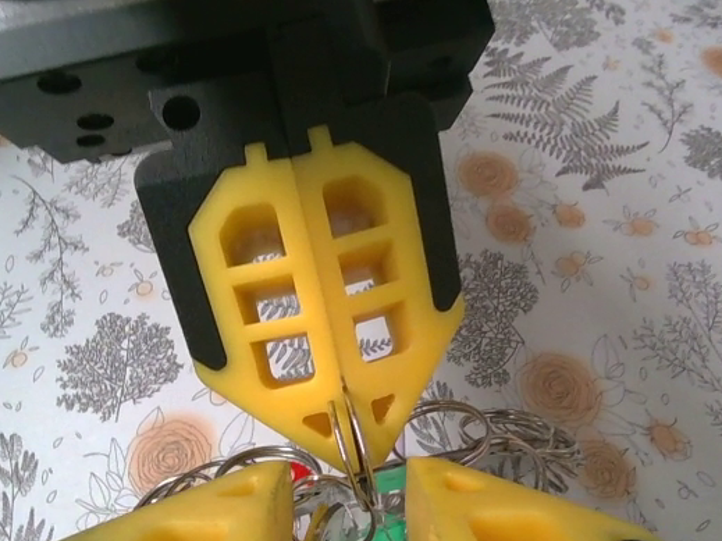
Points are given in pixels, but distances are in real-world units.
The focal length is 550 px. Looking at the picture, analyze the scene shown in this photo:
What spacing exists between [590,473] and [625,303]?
101mm

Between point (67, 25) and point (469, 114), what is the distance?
1.101 ft

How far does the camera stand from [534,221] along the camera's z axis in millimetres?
338

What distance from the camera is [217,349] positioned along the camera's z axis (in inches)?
3.88

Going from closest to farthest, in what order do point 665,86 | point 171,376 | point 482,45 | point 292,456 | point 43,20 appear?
point 43,20 < point 482,45 < point 292,456 < point 171,376 < point 665,86

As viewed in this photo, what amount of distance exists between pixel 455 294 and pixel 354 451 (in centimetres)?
3.7

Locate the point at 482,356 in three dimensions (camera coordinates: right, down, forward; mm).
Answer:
(64, 45, 288)

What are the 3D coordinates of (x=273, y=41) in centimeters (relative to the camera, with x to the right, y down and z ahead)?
(-1.5, -3.9, 9.1)

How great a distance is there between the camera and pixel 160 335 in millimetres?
286

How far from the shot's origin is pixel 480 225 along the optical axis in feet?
1.10

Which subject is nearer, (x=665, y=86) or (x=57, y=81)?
(x=57, y=81)

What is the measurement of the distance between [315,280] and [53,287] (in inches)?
10.25

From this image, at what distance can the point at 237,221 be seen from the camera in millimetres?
98

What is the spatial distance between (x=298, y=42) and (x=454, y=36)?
0.04 metres

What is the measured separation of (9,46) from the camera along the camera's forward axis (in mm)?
84

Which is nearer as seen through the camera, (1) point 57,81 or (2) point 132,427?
(1) point 57,81

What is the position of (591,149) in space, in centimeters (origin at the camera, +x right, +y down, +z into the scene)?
(15.7, -8.2, 37.5)

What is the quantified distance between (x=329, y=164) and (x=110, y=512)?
0.22 metres

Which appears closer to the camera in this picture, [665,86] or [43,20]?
[43,20]

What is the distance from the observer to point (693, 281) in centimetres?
31.9

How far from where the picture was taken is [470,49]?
12.4 centimetres

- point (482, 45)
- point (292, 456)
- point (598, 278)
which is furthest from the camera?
point (598, 278)

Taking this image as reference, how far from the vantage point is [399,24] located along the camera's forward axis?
0.12 meters
